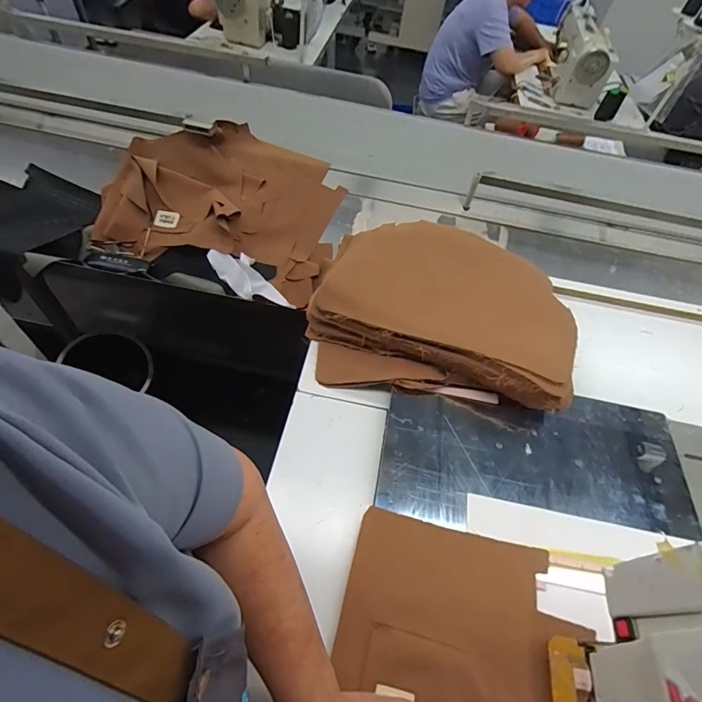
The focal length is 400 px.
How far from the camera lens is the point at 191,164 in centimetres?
97.4

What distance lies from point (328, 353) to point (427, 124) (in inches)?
39.99

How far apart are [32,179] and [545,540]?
1260mm

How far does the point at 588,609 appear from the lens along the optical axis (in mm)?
488

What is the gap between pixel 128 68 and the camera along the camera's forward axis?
3.906ft

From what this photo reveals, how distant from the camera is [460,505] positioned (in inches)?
21.38

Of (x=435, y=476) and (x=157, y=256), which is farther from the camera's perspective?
(x=157, y=256)

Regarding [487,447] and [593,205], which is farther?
[593,205]

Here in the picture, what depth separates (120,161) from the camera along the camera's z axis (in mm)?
978

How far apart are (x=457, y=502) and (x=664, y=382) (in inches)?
19.30

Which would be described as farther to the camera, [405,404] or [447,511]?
[405,404]

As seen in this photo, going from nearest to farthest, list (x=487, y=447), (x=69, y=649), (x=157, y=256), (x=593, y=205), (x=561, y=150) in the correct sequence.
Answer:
(x=69, y=649)
(x=487, y=447)
(x=157, y=256)
(x=593, y=205)
(x=561, y=150)

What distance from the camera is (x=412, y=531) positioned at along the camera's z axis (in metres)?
0.522

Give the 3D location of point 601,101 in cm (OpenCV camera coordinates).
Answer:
(94.9, -94.3, 151.9)

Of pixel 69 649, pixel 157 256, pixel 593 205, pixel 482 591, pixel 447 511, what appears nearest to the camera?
pixel 69 649

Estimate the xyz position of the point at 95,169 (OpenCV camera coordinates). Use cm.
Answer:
(-61.9, -44.0, 97.2)

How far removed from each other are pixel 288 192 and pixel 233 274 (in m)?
0.272

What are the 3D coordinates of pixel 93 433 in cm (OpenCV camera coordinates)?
(-11.8, 3.8, 18.4)

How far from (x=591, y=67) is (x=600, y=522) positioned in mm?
1619

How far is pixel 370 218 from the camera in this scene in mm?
1069

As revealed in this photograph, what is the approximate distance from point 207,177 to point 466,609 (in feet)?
3.311

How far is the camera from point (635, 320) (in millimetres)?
809

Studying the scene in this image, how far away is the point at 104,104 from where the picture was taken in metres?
0.920
